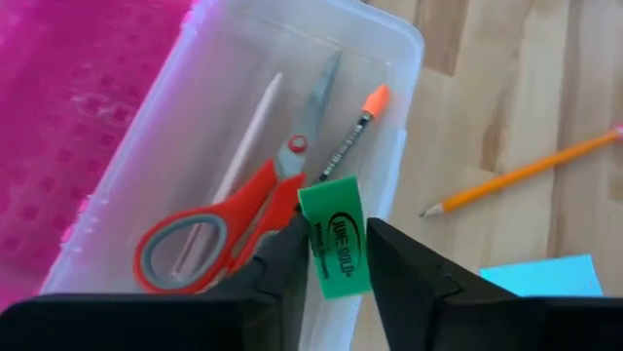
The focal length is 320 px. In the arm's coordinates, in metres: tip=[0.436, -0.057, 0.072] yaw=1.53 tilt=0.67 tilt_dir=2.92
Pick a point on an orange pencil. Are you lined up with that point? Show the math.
Orange pencil: pixel (507, 179)
Where the gripper would land if lowered straight down: (342, 233)
Error right in the picture ≈ 0.131 m
Error up in the picture ≈ 0.047 m
Picture right, in the arm's axes = (cos(yaw), sin(yaw)) = (cos(1.53), sin(1.53)) = (0.041, 0.999)
Picture up, in the arm's axes = (-sin(yaw), cos(yaw)) = (-0.999, 0.041)
Move = error right * picture right + error up * picture up = 0.131 * (0.041, 0.999) + 0.047 * (-0.999, 0.041) = (-0.042, 0.133) m
Target = tip + move = (0.436, -0.057) + (-0.042, 0.133) = (0.394, 0.076) m
Distance to move = sqrt((-0.042)^2 + 0.133^2) = 0.139 m
Lined up (within 0.02 m)? 0.139 >= 0.02, so no
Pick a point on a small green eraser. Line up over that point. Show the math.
Small green eraser: pixel (329, 200)
Where the gripper would land if lowered straight down: (342, 233)
Error right in the picture ≈ -0.006 m
Error up in the picture ≈ 0.009 m
Picture right, in the arm's axes = (cos(yaw), sin(yaw)) = (cos(1.53), sin(1.53)) = (0.041, 0.999)
Picture up, in the arm's axes = (-sin(yaw), cos(yaw)) = (-0.999, 0.041)
Move = error right * picture right + error up * picture up = -0.006 * (0.041, 0.999) + 0.009 * (-0.999, 0.041) = (-0.009, -0.006) m
Target = tip + move = (0.436, -0.057) + (-0.009, -0.006) = (0.427, -0.063) m
Distance to move = sqrt((-0.009)^2 + (-0.006)^2) = 0.011 m
Already lined up (within 0.02 m)? 0.011 < 0.02, so yes
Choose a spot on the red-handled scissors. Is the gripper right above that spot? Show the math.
Red-handled scissors: pixel (277, 179)
Where the gripper would land if lowered straight down: (342, 233)
Error right in the picture ≈ -0.023 m
Error up in the picture ≈ 0.038 m
Picture right, in the arm's axes = (cos(yaw), sin(yaw)) = (cos(1.53), sin(1.53)) = (0.041, 0.999)
Picture up, in the arm's axes = (-sin(yaw), cos(yaw)) = (-0.999, 0.041)
Move = error right * picture right + error up * picture up = -0.023 * (0.041, 0.999) + 0.038 * (-0.999, 0.041) = (-0.039, -0.021) m
Target = tip + move = (0.436, -0.057) + (-0.039, -0.021) = (0.397, -0.078) m
Distance to move = sqrt((-0.039)^2 + (-0.021)^2) = 0.044 m
Lined up (within 0.02 m)? 0.044 >= 0.02, so no
